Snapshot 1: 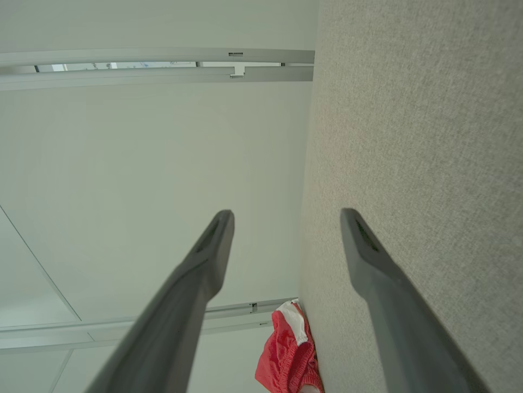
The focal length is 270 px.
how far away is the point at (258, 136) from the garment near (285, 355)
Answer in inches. The actual distance between the garment near (285, 355) and the point at (258, 136) is close to 22.4 inches.
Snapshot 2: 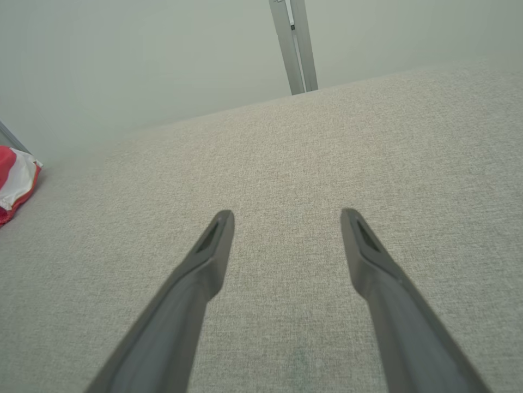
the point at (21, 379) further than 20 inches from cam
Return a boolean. False
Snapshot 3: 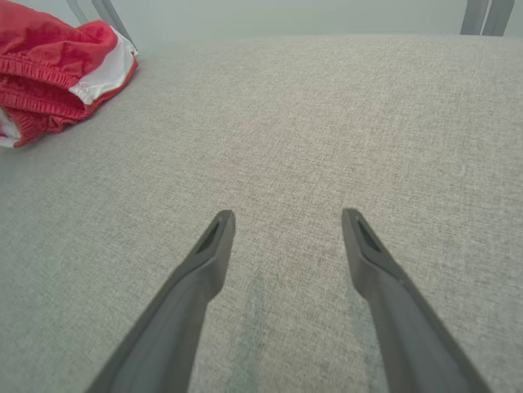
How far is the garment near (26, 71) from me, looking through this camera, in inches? The garment near (26, 71) has a depth from the camera of 11.0 inches.
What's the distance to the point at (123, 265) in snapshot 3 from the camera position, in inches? The estimated depth of the point at (123, 265) in snapshot 3 from the camera is 6.8 inches.
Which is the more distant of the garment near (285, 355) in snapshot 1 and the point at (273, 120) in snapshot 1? Of the garment near (285, 355) in snapshot 1 and the point at (273, 120) in snapshot 1, the camera is farther from the point at (273, 120) in snapshot 1.
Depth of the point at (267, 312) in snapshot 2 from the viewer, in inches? Seen from the camera, the point at (267, 312) in snapshot 2 lies at a depth of 7.3 inches.
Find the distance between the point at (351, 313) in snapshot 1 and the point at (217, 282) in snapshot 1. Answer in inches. Going straight from the point at (351, 313) in snapshot 1 to the point at (217, 282) in snapshot 1 covers 10.7 inches.
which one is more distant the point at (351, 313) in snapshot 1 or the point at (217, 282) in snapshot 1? Of the point at (351, 313) in snapshot 1 and the point at (217, 282) in snapshot 1, the one with the larger depth is the point at (351, 313) in snapshot 1.
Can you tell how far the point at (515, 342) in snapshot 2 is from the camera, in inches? The distance from the camera to the point at (515, 342) in snapshot 2 is 5.2 inches.
